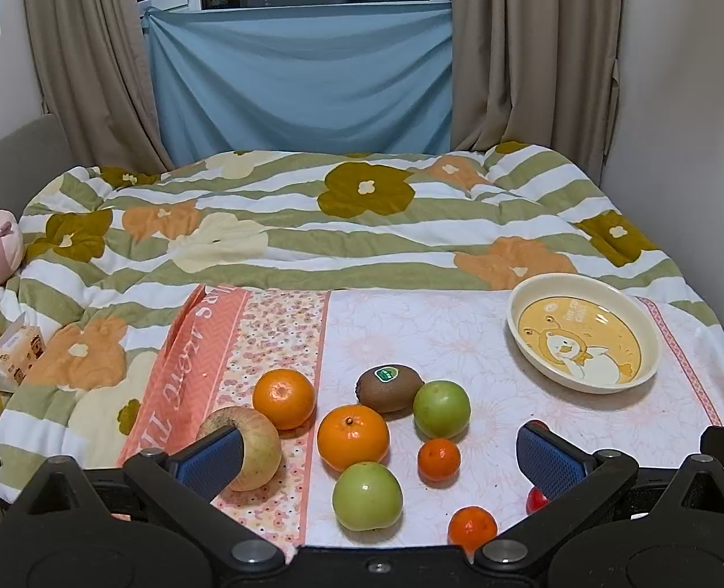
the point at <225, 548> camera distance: 6 centimeters
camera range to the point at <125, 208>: 107 centimeters
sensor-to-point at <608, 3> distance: 108 centimeters
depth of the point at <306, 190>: 117 centimeters
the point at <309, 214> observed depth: 108 centimeters
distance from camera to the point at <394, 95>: 152 centimeters
